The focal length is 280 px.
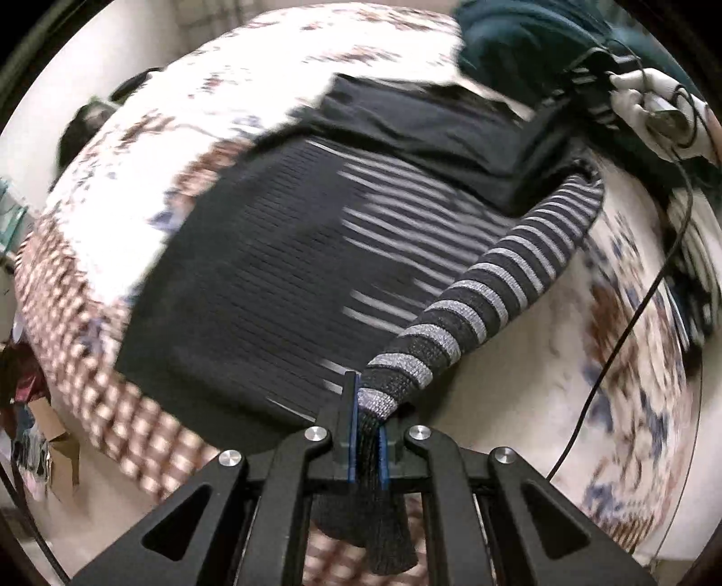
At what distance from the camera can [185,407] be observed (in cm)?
21.9

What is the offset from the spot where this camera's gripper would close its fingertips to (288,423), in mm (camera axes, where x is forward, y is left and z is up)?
(85, 65, -67)

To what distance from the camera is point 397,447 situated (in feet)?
0.25

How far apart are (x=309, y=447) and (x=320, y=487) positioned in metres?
0.01

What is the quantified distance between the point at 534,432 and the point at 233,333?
1.108ft

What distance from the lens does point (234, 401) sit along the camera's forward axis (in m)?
0.22

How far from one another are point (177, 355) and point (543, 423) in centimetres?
40.7

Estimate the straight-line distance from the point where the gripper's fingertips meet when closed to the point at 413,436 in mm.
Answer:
56

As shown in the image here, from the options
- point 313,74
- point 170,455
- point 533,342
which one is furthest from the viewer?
point 313,74

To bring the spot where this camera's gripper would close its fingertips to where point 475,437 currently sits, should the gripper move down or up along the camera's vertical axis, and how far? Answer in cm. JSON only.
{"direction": "down", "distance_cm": 9.8}

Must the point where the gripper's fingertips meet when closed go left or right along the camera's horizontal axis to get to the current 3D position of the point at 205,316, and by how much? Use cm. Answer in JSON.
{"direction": "left", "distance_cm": 16.2}

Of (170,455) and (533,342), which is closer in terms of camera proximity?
(170,455)

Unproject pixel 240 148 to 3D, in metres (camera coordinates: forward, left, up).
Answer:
(0.311, 0.174, 0.218)

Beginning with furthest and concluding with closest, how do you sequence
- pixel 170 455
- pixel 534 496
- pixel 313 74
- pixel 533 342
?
pixel 313 74
pixel 533 342
pixel 170 455
pixel 534 496

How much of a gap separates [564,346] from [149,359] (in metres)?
0.49

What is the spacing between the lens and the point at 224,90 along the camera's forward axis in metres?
0.37

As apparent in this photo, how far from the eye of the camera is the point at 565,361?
0.28 meters

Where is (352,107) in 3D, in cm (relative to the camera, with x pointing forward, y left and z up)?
(33.9, 1.9, 29.9)

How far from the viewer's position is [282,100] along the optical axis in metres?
0.35

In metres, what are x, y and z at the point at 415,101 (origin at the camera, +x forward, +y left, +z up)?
(0.347, -0.081, 0.326)

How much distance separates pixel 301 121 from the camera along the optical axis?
0.33 m

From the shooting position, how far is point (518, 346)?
0.28 meters

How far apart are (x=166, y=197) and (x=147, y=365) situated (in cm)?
24.7

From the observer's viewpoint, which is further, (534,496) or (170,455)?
(170,455)

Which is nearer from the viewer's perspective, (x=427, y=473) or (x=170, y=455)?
(x=427, y=473)

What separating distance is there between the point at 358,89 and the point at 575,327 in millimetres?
495

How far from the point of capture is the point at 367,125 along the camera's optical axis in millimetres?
325
